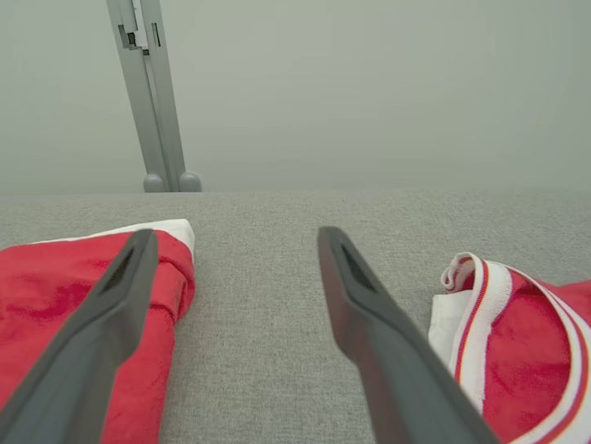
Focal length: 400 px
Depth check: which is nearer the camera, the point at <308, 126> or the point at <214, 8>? The point at <214, 8>, it seems.
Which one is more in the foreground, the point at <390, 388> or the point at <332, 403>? The point at <390, 388> sits closer.
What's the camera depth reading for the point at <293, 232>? Roughly 367 millimetres.
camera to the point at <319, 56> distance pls Estimated at 630 millimetres.
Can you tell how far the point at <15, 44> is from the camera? 581 millimetres, roughly.
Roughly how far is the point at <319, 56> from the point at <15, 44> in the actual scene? About 501 millimetres apart.
